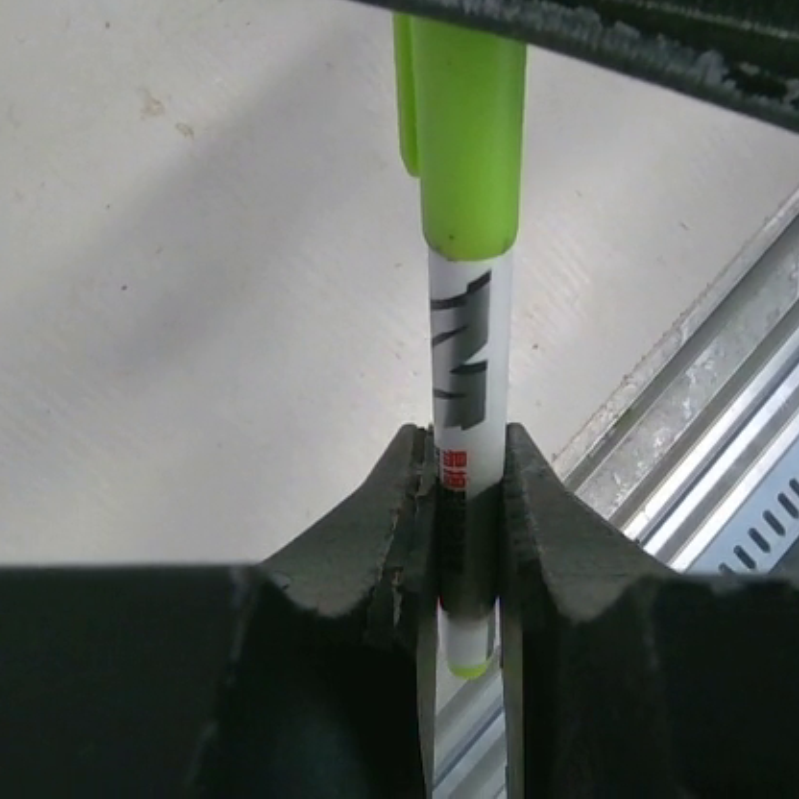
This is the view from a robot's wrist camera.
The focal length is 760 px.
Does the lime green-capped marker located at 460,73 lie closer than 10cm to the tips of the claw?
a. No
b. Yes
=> b
